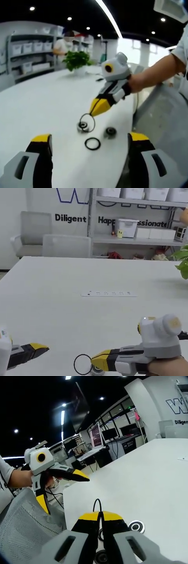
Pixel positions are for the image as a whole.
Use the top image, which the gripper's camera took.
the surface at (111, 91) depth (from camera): 0.21 m
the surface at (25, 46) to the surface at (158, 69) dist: 2.41 m
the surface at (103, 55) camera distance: 2.07 m
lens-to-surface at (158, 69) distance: 0.23 m
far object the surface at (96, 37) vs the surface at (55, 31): the surface at (96, 37)
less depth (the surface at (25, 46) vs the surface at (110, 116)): the surface at (110, 116)
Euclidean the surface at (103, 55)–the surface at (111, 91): 2.13 m
